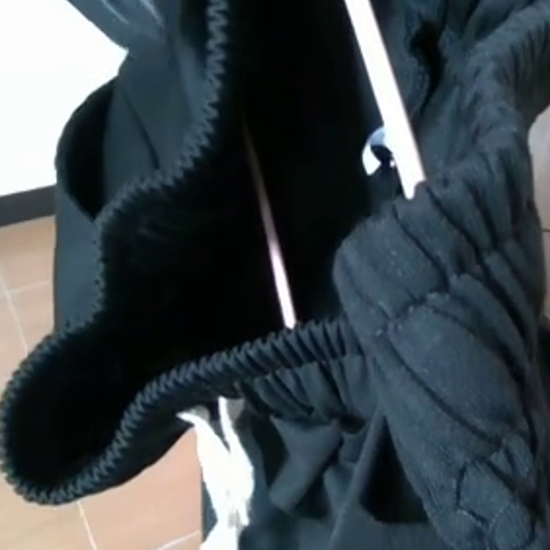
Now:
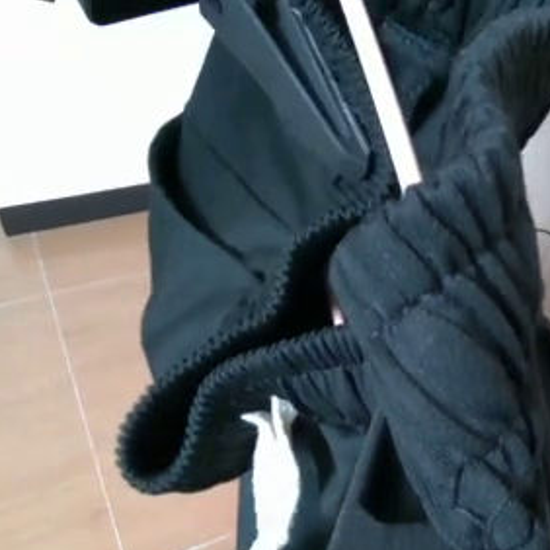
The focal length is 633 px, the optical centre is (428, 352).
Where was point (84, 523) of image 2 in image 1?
[56, 524]
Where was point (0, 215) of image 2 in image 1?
out of view
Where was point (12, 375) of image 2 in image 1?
out of view
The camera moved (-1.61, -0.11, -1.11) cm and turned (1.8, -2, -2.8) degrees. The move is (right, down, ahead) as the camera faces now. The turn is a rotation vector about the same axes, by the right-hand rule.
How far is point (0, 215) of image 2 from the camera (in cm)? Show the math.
In image 1: out of view, so can't triangulate
Estimated depth ~ 168.3 cm
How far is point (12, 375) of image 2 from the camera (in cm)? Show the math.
In image 1: out of view, so can't triangulate
Estimated depth ~ 140.1 cm
